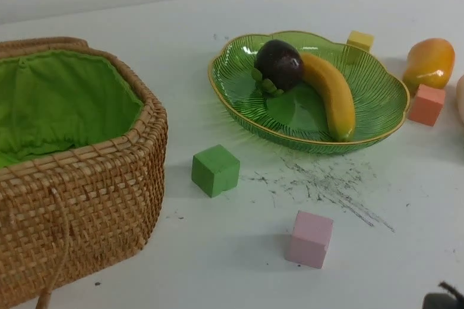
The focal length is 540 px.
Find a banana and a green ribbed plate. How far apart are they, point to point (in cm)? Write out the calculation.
Banana: pixel (324, 78), depth: about 68.8 cm
Green ribbed plate: pixel (284, 118), depth: about 66.1 cm
Offset across the image: about 7.6 cm
Depth offset = 68.8 - 66.1 = 2.7 cm
Total distance = sqrt(offset across the image^2 + depth offset^2) = sqrt(7.6^2 + 2.7^2) = 8.1 cm
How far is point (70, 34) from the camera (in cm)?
74.8
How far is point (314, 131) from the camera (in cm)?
65.2
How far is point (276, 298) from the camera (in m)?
0.475
